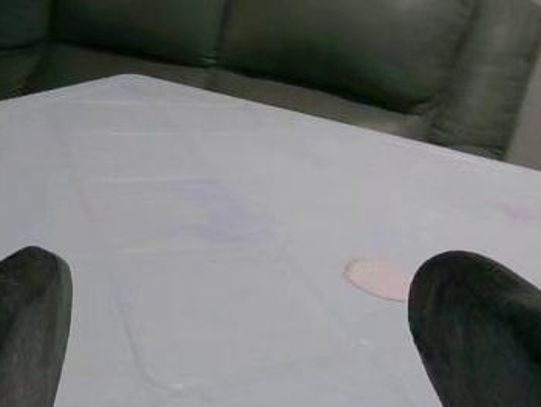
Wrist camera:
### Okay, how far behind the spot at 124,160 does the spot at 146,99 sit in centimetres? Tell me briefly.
About 21 cm.

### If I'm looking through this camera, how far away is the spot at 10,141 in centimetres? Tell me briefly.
The depth is 49 cm.

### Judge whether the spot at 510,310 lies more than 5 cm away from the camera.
yes

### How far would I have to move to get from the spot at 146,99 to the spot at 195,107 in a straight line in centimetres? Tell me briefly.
Best guess: 6 cm.

